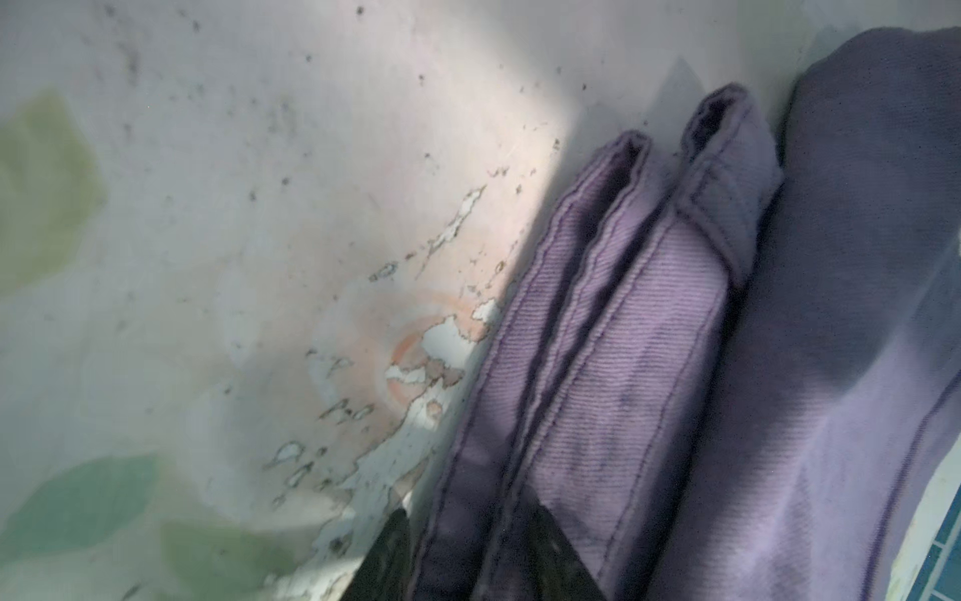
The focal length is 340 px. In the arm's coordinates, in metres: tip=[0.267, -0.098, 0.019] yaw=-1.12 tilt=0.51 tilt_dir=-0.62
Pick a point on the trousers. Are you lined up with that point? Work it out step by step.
Trousers: pixel (677, 365)
Going straight down, the gripper lands at: (473, 503)
Gap right in the image ≈ 0.060 m
Gap up in the image ≈ 0.033 m
Image right, in the arm's axes = (cos(yaw), sin(yaw)) = (cos(-1.12), sin(-1.12)) = (0.436, -0.900)
Image up, in the arm's axes = (-sin(yaw), cos(yaw)) = (0.900, 0.436)
Move = gap right × image right + gap up × image up = 0.060 × (0.436, -0.900) + 0.033 × (0.900, 0.436) = (0.056, -0.040) m
Goal = tip + move = (0.267, -0.098) + (0.056, -0.040) = (0.323, -0.138) m
Distance to move = √(0.056² + (-0.040)²) = 0.069 m
Lined up (within 0.02 m)? 0.069 ≥ 0.02, so no
